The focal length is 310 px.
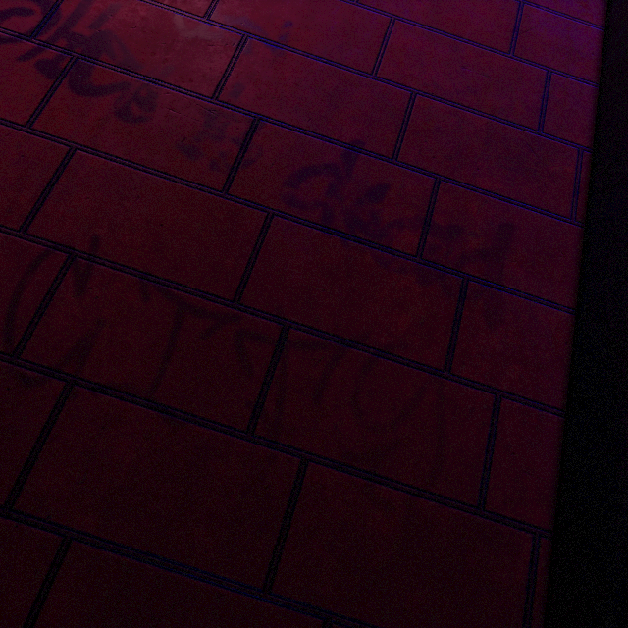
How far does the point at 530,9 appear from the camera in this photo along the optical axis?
2023 millimetres

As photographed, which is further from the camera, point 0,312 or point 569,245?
point 569,245

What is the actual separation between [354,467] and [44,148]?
6.71 feet

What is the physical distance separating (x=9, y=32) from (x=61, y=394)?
1919 millimetres

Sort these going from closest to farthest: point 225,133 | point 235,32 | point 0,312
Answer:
point 0,312, point 225,133, point 235,32

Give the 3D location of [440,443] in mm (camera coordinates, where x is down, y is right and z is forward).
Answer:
(551, 539, 1342)

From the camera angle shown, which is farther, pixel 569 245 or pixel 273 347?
pixel 569 245

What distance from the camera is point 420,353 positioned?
1426 mm

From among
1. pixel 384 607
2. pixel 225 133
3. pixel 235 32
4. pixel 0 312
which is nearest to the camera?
pixel 384 607

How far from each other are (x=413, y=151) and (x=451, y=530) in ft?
5.88

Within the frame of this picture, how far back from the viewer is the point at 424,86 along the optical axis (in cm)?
180

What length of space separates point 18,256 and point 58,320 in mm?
354

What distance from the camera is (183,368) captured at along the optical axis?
1322mm

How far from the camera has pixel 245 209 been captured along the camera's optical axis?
1519mm

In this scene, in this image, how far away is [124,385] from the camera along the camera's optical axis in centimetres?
129

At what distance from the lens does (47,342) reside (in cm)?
130

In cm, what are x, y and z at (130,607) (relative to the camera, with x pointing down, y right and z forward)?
(105, -65, 112)

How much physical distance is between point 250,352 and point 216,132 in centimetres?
114

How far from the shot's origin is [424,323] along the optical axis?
1.46 metres

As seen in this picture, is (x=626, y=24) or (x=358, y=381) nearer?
(x=358, y=381)

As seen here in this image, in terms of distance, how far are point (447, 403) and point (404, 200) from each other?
39.7 inches

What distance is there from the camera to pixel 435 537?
4.12ft

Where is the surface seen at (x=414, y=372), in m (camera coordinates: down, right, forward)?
(0.26, 0.45, 1.40)
